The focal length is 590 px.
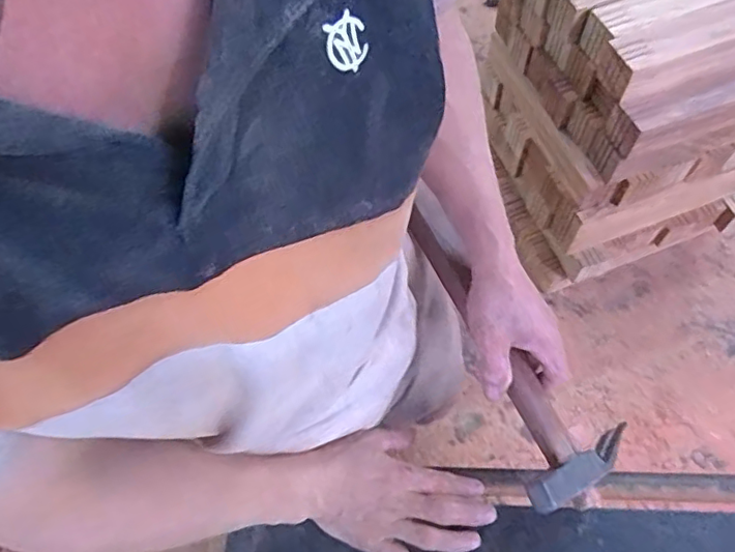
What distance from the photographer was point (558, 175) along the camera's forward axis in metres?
1.209

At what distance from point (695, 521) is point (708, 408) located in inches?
33.68

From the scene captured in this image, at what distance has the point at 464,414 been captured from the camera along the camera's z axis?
1.298m

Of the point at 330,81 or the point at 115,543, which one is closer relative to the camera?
the point at 330,81

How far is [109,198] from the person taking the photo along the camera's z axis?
219 mm

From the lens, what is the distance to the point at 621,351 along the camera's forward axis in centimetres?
134.8

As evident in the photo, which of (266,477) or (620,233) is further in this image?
(620,233)

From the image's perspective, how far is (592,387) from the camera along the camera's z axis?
4.305ft

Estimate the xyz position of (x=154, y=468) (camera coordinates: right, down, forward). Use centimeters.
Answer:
(-14.1, 12.8, 39.6)

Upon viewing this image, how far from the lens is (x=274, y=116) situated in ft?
0.810

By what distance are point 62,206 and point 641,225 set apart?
1.258 meters

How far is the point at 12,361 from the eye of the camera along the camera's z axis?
0.761 ft

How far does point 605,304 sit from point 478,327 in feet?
3.241

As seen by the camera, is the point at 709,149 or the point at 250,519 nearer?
the point at 250,519

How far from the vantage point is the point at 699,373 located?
131.5cm

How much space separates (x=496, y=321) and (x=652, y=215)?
87.7 centimetres

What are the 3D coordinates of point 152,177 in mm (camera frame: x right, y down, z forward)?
(-81, -37, 224)

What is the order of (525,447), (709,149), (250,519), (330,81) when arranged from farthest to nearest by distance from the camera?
1. (525,447)
2. (709,149)
3. (250,519)
4. (330,81)

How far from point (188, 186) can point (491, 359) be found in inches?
14.21

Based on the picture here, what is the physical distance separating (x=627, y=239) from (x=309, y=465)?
101.6 cm

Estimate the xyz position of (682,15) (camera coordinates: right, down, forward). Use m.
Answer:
(0.546, -0.452, 1.017)

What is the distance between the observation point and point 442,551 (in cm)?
53.7

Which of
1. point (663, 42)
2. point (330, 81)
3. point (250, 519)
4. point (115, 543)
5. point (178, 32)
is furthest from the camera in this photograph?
point (663, 42)
